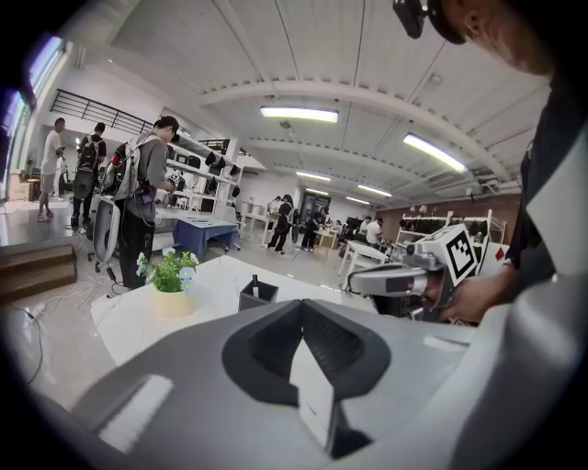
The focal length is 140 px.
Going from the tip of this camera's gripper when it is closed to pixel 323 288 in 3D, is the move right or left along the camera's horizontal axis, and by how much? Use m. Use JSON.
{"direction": "right", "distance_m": 0.141}

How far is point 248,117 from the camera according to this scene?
2.408m

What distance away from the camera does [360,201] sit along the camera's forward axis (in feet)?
14.752

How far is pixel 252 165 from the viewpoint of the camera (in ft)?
15.645

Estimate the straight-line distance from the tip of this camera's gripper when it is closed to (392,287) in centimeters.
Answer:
12.9

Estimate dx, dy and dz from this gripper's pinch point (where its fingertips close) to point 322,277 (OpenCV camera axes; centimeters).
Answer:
(50.5, 82.3, 251.3)

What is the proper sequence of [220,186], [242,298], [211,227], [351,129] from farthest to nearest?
[220,186], [351,129], [211,227], [242,298]

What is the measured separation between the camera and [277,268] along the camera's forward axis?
254.3 centimetres

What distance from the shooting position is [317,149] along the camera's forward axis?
322.3 cm

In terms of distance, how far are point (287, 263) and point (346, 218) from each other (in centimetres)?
285.2

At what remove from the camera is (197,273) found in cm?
52.2

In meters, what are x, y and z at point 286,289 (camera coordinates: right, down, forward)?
(-0.045, 0.262, 0.614)

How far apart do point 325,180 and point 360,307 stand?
13.178 feet

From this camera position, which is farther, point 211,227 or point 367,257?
point 367,257

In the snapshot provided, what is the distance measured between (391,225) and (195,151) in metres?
6.053

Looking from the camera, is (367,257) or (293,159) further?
(293,159)

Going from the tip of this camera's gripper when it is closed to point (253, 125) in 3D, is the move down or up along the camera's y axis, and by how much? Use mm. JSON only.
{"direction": "up", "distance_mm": 2614}

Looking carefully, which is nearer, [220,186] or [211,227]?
[211,227]

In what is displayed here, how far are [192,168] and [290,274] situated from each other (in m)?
2.497

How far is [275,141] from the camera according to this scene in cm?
338.2

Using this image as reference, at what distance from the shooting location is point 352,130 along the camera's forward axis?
2.180 m

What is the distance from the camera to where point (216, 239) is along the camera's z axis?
218.8cm

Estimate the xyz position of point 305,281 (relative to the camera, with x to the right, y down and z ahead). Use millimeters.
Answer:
(166, 837, 2320)

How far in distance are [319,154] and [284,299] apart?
144.01 inches

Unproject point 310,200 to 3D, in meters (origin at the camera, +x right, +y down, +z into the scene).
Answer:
(0.531, -1.153, 4.780)

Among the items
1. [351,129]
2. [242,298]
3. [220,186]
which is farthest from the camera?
[220,186]

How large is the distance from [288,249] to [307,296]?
11.146ft
